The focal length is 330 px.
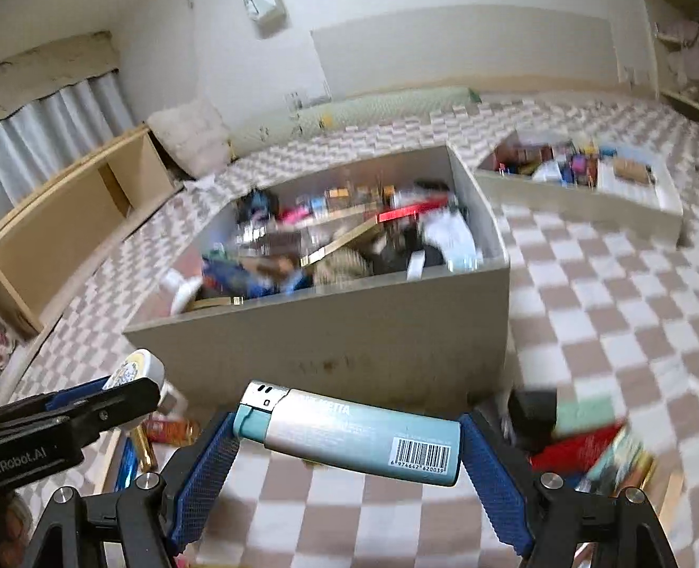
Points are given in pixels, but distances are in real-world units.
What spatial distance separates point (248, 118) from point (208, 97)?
0.699ft

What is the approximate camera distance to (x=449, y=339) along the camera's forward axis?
0.618 ft

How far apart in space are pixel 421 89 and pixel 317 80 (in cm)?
37.4

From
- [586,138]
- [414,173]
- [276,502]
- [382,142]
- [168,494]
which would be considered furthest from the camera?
[382,142]

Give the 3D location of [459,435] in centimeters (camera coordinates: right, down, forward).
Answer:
(3.6, 4.8, 9.2)

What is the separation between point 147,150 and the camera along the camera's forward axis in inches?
36.05

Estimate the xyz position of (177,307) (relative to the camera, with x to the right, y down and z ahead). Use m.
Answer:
(-0.153, 0.017, 0.262)

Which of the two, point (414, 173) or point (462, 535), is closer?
point (462, 535)

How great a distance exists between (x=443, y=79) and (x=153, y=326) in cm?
118.9

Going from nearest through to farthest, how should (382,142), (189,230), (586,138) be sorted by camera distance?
1. (586,138)
2. (189,230)
3. (382,142)

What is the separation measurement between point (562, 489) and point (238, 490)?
22.9 cm

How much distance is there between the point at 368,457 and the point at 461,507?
0.123 metres

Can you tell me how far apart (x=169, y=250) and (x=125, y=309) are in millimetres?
187

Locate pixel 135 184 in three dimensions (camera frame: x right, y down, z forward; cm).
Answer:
(-80.1, -40.5, 100.6)

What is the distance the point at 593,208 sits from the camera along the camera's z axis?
325 millimetres

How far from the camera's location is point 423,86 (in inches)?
39.73

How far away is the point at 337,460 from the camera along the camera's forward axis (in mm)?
93

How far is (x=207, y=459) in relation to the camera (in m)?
0.077

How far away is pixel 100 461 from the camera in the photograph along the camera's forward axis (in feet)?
0.800

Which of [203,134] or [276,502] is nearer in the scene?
[276,502]

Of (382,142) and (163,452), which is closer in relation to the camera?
(163,452)

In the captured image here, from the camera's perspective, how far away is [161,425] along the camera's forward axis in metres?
0.266

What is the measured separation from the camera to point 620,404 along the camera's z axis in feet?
0.539
